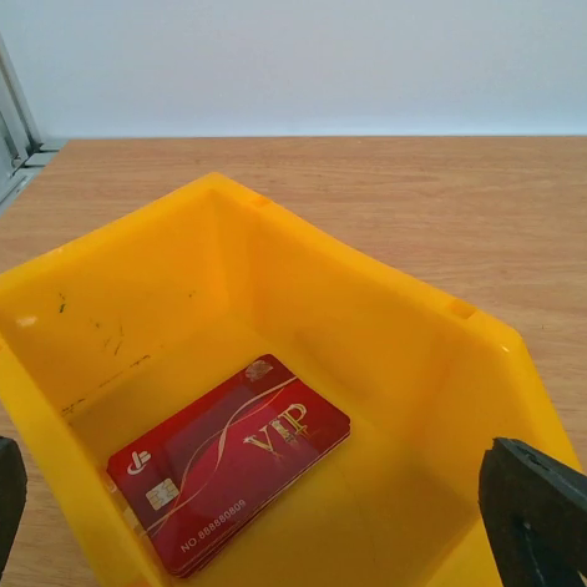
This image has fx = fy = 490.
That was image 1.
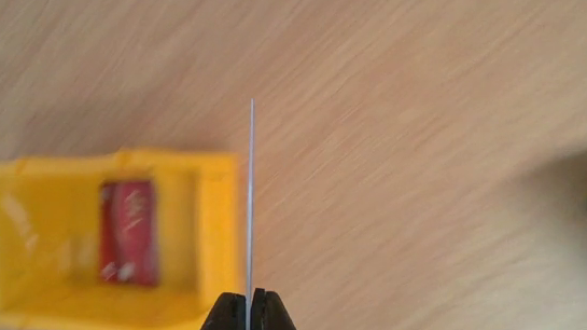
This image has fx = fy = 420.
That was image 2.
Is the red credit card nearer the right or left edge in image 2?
left
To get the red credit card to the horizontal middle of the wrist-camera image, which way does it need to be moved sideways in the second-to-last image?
right
